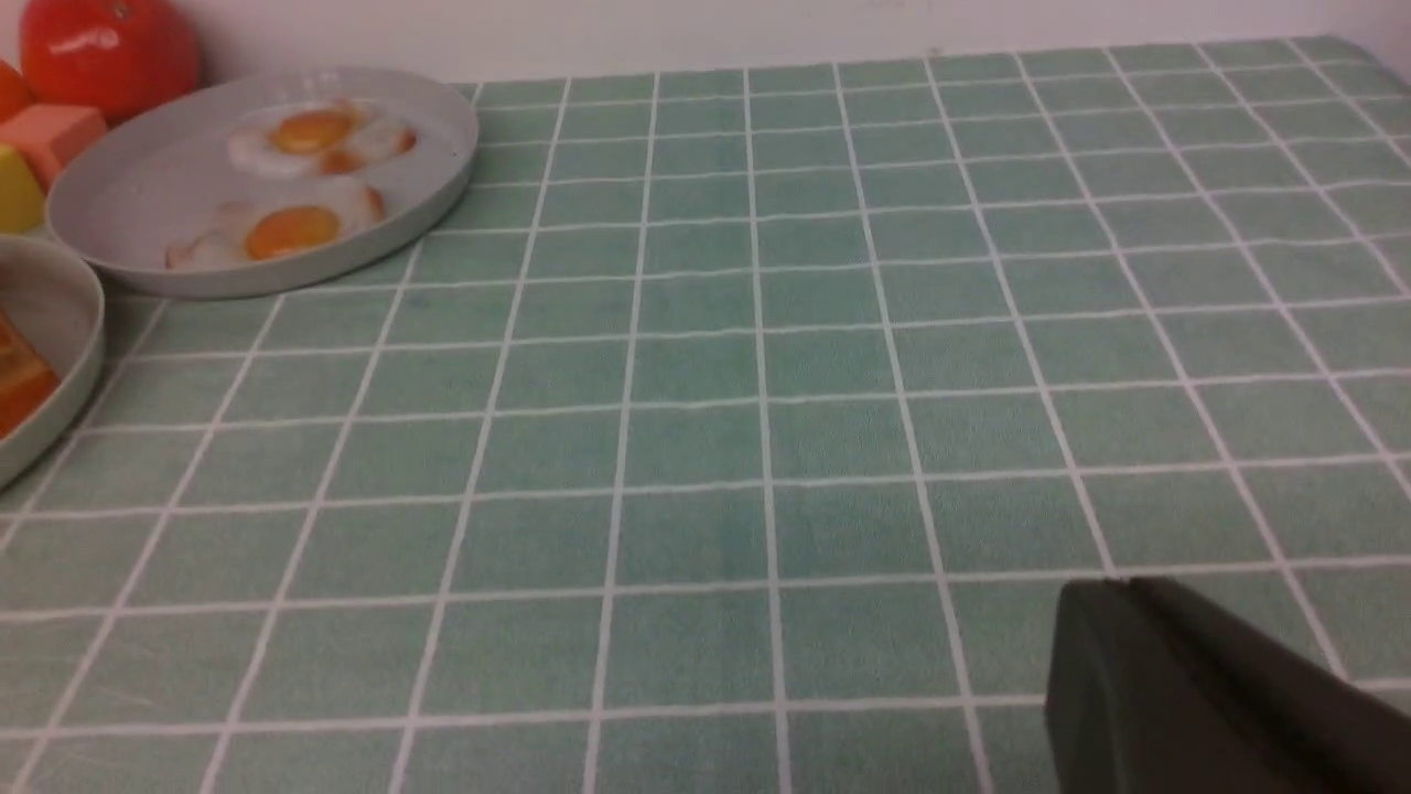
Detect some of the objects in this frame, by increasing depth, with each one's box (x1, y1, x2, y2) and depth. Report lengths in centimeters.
- orange food piece: [0, 310, 60, 438], 34.2 cm
- white bowl: [0, 235, 105, 489], 40.4 cm
- orange food piece: [245, 205, 341, 261], 42.5 cm
- fried egg: [165, 175, 385, 270], 43.9 cm
- yellow block: [0, 143, 45, 234], 45.0 cm
- pink block: [0, 105, 107, 192], 45.1 cm
- orange food piece: [0, 61, 34, 122], 46.9 cm
- gray plate: [47, 67, 478, 299], 47.4 cm
- fried egg: [227, 99, 417, 179], 49.1 cm
- orange food piece: [270, 109, 356, 154], 49.2 cm

